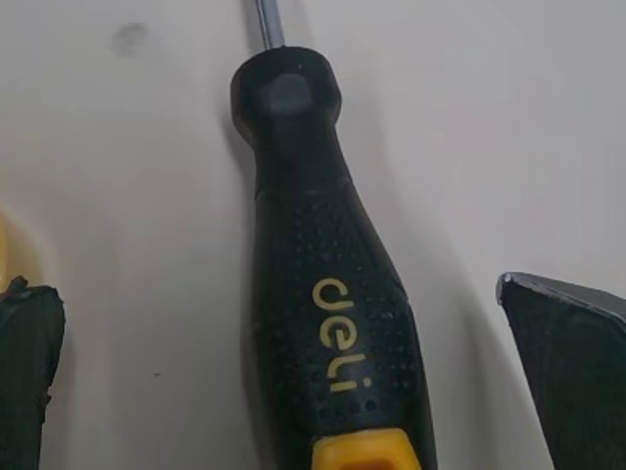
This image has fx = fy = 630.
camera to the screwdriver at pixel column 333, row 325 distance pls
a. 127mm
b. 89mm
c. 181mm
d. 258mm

b. 89mm

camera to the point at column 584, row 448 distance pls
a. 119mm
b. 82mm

b. 82mm

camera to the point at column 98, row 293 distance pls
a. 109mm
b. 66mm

a. 109mm

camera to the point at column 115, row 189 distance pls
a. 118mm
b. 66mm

a. 118mm

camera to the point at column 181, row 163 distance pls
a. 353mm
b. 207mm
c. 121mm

c. 121mm

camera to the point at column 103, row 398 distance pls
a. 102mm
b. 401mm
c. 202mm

a. 102mm

